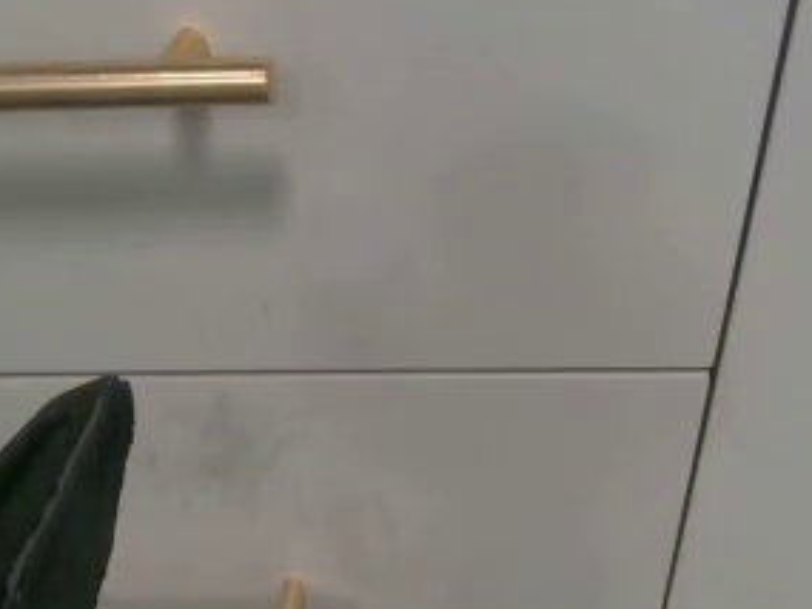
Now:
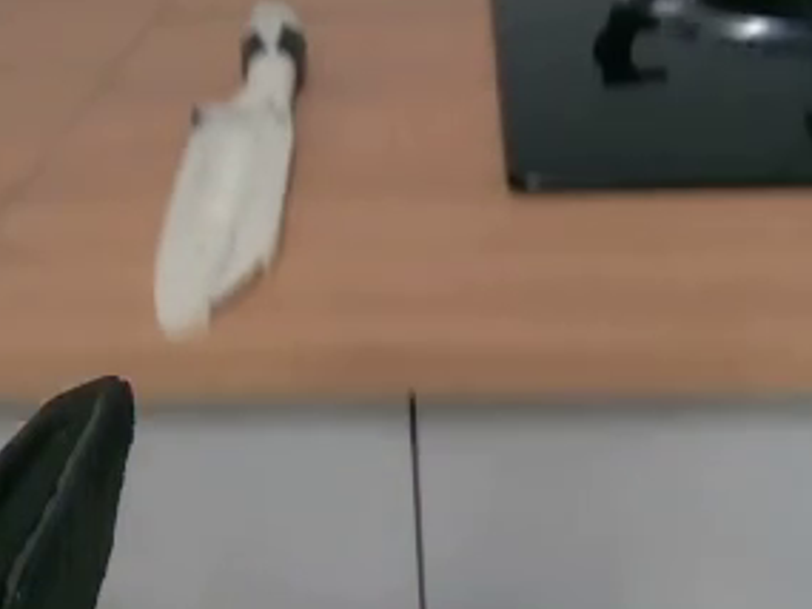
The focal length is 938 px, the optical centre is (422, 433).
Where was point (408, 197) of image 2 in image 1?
out of view
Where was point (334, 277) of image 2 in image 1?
out of view
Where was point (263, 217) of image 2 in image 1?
out of view
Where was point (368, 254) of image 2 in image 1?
out of view
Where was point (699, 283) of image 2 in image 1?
out of view
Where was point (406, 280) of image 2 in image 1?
out of view
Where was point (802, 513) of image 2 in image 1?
out of view
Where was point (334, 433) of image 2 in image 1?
out of view
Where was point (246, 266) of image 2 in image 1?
out of view
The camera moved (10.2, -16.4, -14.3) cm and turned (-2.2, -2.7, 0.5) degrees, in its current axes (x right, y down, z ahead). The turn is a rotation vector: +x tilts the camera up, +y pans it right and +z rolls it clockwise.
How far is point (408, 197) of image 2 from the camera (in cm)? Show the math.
In image 1: out of view, so can't triangulate
Estimated depth ≈ 33.3 cm
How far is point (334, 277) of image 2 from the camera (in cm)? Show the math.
In image 1: out of view, so can't triangulate
Estimated depth ≈ 30.3 cm
